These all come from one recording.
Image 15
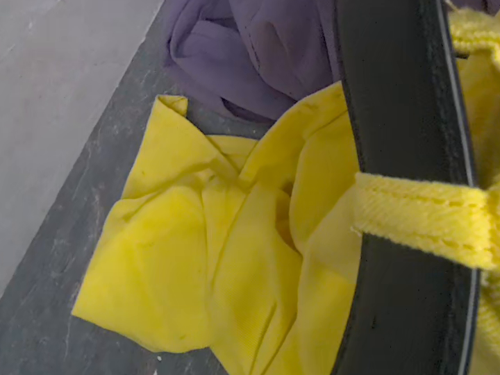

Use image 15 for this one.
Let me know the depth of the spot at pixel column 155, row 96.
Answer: It's about 56.1 cm away.
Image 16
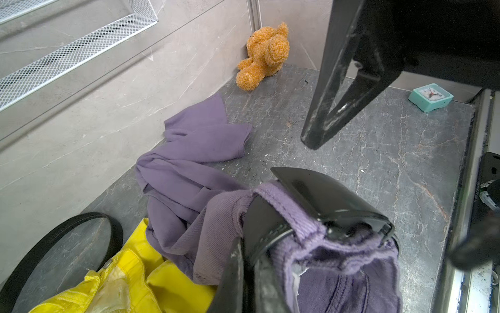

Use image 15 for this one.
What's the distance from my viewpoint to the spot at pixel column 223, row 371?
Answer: I'd say 43.2 cm.
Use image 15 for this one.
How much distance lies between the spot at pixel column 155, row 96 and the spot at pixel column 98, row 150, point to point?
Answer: ~10.3 cm
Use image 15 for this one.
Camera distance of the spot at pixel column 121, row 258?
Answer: It's about 44.1 cm away.
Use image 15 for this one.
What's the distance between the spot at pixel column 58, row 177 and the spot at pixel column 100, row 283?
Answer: ~24.5 cm
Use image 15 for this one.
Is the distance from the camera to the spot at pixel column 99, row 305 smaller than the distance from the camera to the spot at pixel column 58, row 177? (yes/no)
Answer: yes
